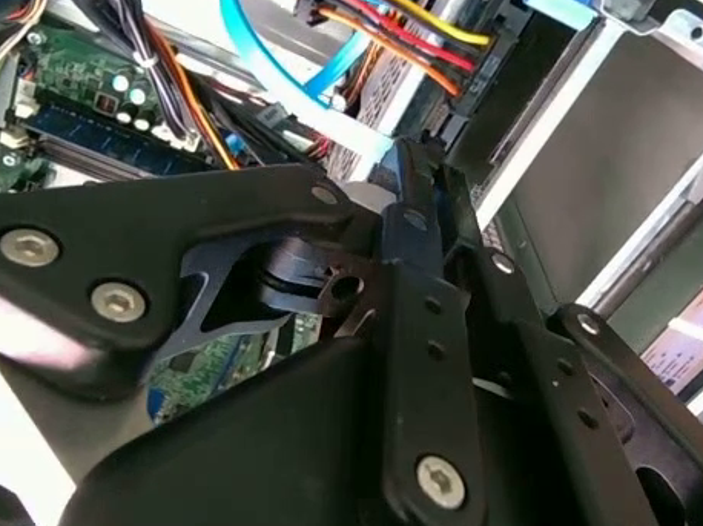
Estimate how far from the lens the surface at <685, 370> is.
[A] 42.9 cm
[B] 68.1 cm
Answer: A
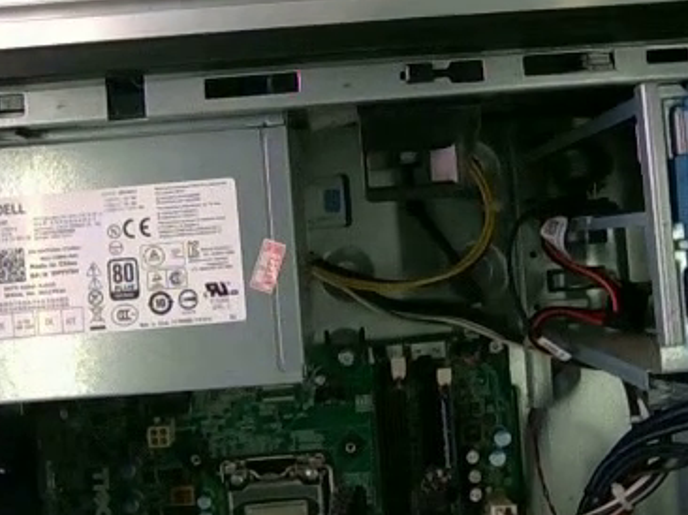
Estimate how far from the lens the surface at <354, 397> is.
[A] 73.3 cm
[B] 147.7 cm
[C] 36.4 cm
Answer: C
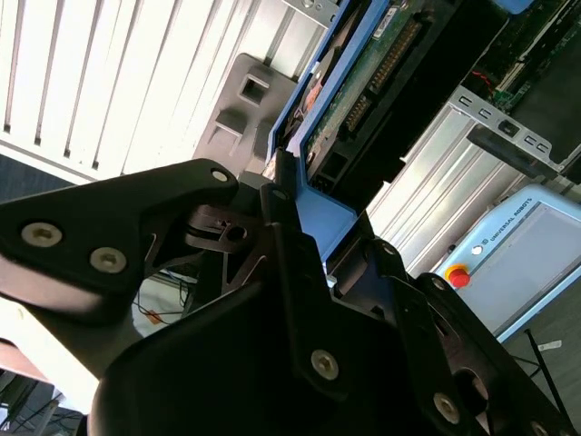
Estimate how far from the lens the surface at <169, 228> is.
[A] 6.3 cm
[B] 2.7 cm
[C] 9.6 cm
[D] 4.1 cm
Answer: C
